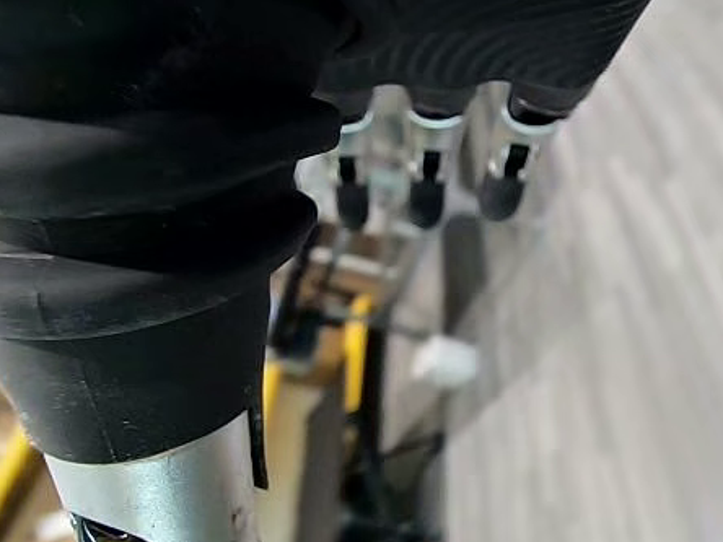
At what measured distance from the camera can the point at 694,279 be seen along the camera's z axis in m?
0.831

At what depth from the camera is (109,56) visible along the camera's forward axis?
0.047 m

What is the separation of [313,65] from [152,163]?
0.082 feet

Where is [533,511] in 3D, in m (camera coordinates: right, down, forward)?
(0.364, 0.512, 1.031)

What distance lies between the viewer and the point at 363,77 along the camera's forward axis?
0.307ft

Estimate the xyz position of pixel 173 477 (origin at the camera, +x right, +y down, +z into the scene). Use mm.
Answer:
(-30, 33, 77)

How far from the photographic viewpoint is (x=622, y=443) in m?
0.873

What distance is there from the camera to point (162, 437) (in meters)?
0.074

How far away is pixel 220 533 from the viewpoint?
0.085 m

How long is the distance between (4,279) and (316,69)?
0.045 meters

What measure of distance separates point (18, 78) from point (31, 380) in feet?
0.132

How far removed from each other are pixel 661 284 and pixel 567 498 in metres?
0.450

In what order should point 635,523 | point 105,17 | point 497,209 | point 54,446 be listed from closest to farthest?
point 105,17, point 54,446, point 497,209, point 635,523

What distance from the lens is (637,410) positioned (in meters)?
0.862

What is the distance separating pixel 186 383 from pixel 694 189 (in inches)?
40.45

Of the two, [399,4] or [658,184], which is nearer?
[399,4]

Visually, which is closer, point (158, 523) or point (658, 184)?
point (158, 523)

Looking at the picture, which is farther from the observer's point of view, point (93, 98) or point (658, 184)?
point (658, 184)

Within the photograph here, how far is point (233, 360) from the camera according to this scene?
76mm

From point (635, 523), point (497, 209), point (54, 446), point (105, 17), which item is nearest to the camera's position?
point (105, 17)

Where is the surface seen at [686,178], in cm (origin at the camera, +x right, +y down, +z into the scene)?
(58.8, -16.7, 90.2)

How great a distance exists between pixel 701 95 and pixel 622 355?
50.2cm

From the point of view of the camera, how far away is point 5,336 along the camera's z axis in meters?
0.059
